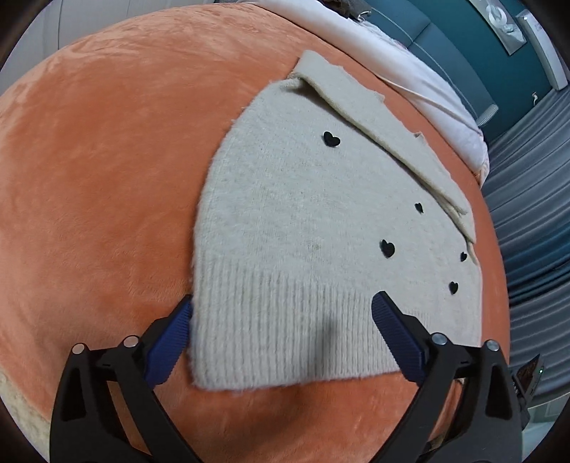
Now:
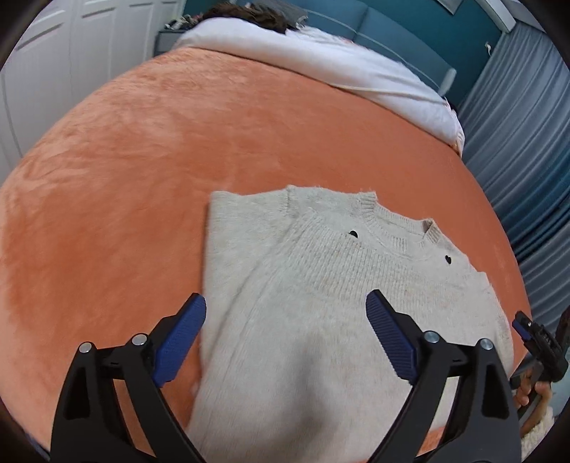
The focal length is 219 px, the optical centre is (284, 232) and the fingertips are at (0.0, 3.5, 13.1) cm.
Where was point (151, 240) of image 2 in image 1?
[187, 106]
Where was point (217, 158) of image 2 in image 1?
[266, 78]
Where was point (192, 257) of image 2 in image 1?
[221, 131]
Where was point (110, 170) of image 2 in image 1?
[163, 56]
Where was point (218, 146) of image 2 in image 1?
[269, 72]
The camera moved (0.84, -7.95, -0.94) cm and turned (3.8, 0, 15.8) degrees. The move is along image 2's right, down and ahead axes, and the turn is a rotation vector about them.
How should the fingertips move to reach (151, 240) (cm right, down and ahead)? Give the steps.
Match in image 1: (187, 106)
Lens distortion: too large to triangulate
Depth ≈ 17.1 cm
Right of the camera ≈ -11.9 cm
Down from the camera ≈ 0.7 cm
Offset = (right, down, depth) - fingertips = (-11.9, 0.7, 17.1) - (0.0, 3.5, 13.1) = (-11.9, -2.8, 4.0) cm
Between the fingers? no
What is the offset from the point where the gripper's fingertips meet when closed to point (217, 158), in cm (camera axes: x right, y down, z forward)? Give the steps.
Match in image 1: (266, 78)
Lens distortion: too large to triangulate
Depth ≈ 25.9 cm
Right of the camera ≈ -8.5 cm
Down from the camera ≈ -9.5 cm
Offset = (right, down, depth) - fingertips = (-8.5, -9.5, 25.9) - (0.0, 3.5, 13.1) = (-8.5, -13.0, 12.8) cm
Between the fingers? no
